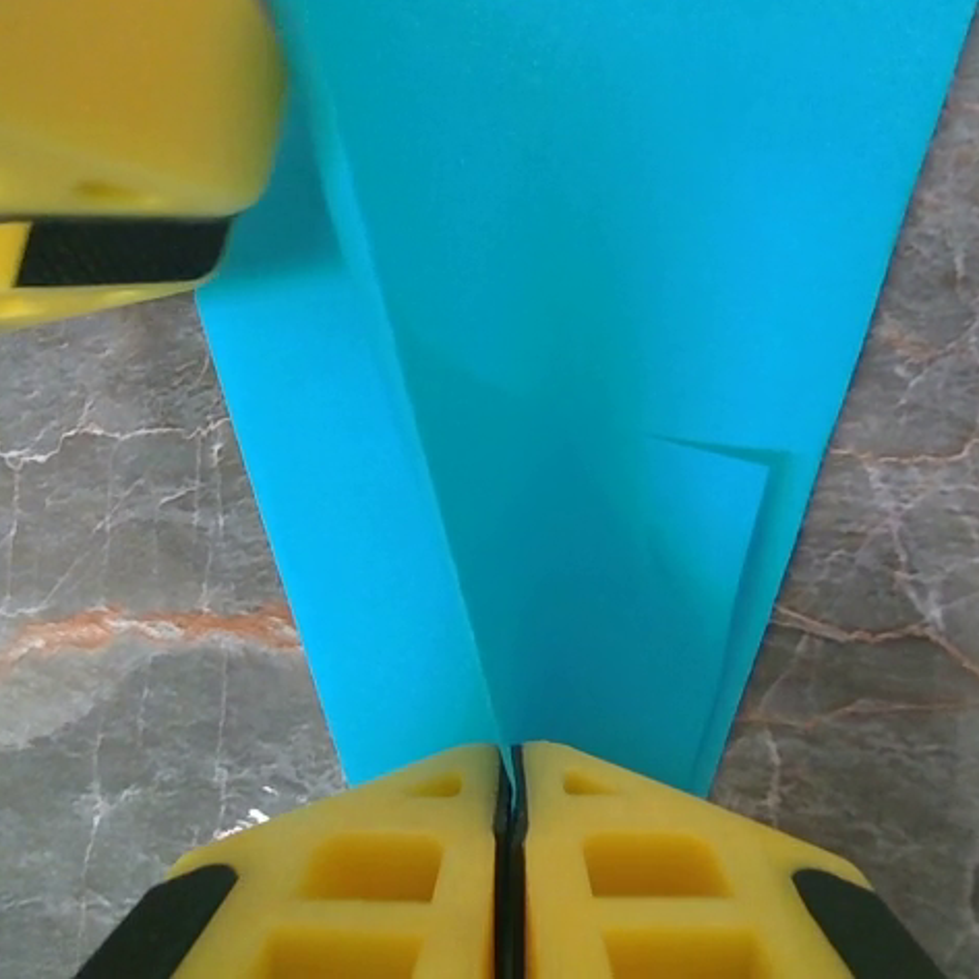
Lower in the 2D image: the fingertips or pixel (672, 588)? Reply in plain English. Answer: The fingertips are lower in the 2D image.
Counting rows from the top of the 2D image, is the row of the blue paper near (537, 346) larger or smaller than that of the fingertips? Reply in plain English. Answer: The row number is smaller for the blue paper near (537, 346).
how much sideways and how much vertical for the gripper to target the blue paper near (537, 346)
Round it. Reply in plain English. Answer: Before approaching the blue paper, the arm must first move 0.00 m to the right and 0.04 m up.
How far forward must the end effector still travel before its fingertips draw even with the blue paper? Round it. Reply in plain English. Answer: The gripper's remaining advance to be level with the blue paper is 0.03 m.
